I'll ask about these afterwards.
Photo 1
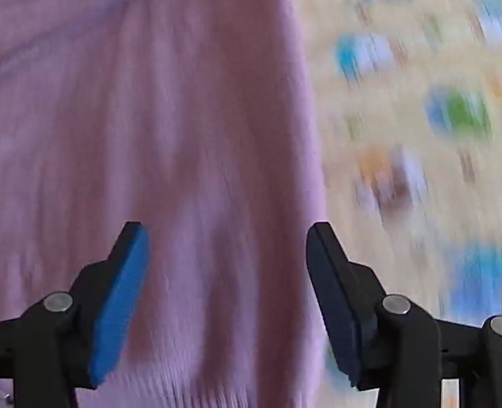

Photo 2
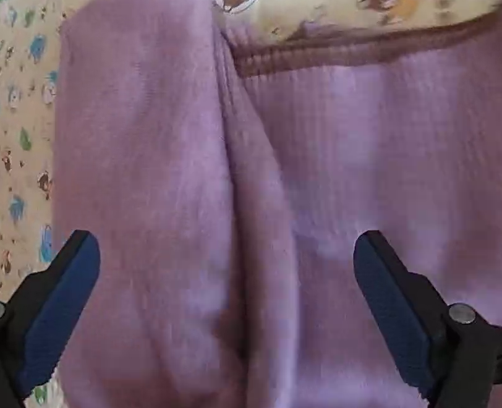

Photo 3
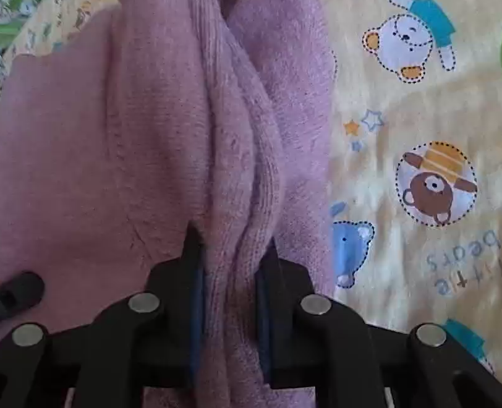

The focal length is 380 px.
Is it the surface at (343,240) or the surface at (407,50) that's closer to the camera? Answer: The surface at (407,50)
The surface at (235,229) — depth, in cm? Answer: 11.0 cm
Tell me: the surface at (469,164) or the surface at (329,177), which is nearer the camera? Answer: The surface at (469,164)
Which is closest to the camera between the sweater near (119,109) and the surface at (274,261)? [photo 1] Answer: The surface at (274,261)
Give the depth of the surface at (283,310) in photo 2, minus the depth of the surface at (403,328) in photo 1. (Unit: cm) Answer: 8.0 cm
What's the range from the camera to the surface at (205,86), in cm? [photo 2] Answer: 16.5 cm
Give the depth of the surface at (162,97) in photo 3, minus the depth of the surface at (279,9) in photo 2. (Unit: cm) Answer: -7.7 cm
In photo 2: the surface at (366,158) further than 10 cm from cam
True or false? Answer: True
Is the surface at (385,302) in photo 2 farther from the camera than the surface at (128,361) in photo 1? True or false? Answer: False
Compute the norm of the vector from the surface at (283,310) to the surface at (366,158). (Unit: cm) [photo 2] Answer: 7.2 cm
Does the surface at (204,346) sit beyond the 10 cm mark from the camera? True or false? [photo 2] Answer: True
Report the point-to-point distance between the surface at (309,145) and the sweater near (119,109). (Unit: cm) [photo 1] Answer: 14.1 cm
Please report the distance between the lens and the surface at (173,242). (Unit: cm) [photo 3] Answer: 12.4 cm
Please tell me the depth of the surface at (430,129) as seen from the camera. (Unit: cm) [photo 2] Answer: 14.3 cm
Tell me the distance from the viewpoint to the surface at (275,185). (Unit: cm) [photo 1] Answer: 17.4 cm
